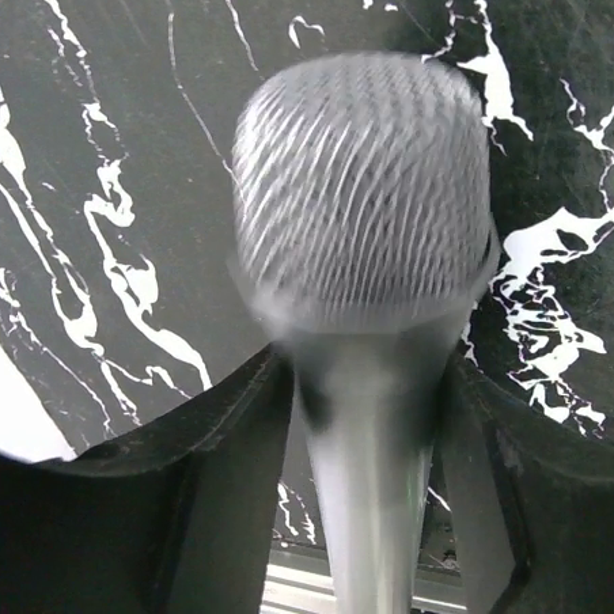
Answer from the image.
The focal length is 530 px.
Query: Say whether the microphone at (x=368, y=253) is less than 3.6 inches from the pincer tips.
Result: yes
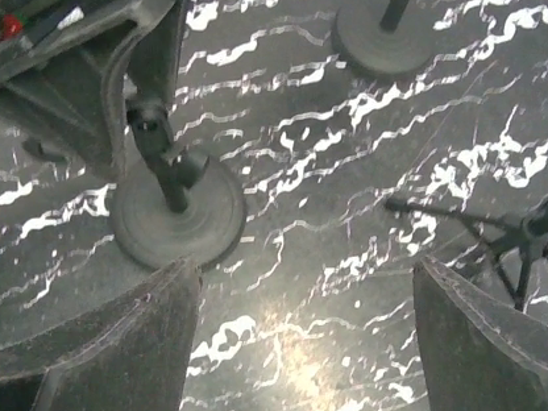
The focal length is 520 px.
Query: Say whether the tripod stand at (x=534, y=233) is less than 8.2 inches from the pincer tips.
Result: no
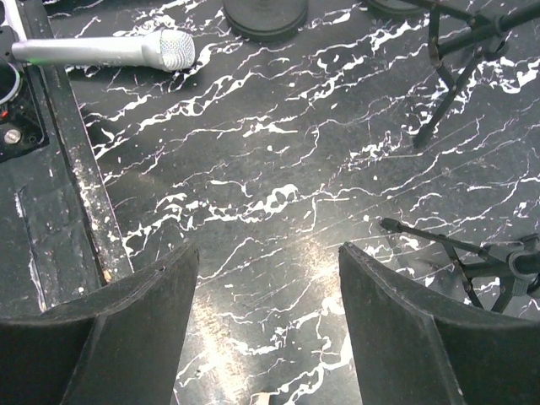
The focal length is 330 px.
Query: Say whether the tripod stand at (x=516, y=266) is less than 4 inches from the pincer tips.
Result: no
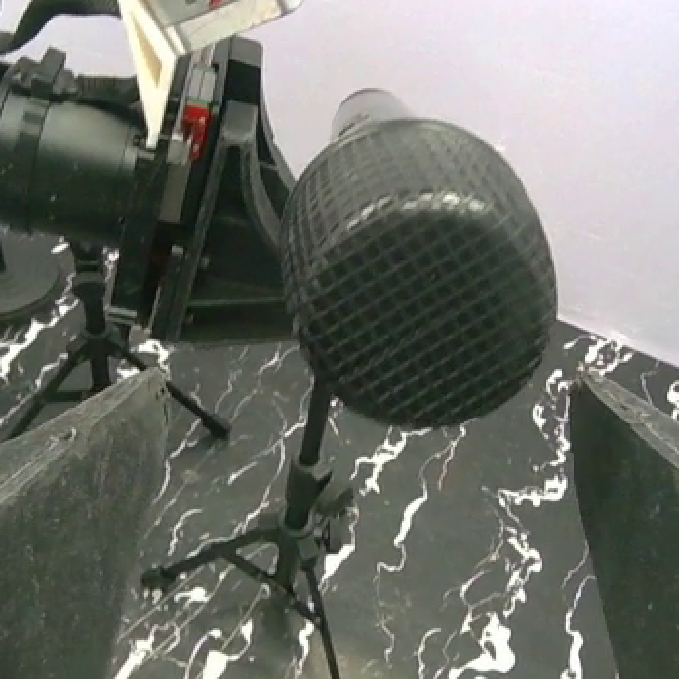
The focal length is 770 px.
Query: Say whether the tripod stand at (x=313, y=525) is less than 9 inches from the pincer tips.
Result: no
